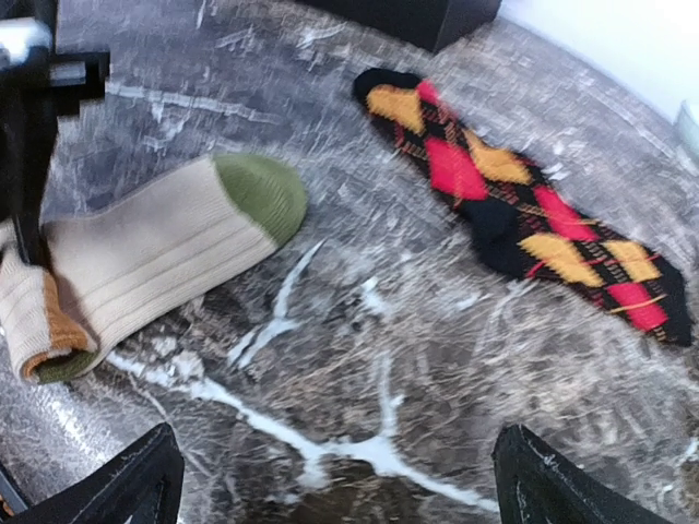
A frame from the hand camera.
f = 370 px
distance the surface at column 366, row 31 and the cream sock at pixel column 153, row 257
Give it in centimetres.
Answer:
Approximately 30.2 centimeters
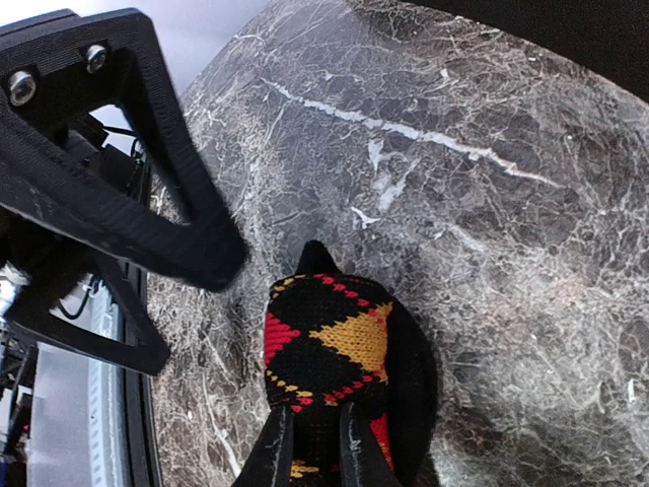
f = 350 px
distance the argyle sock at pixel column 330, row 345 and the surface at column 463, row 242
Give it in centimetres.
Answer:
Approximately 6.0 centimeters
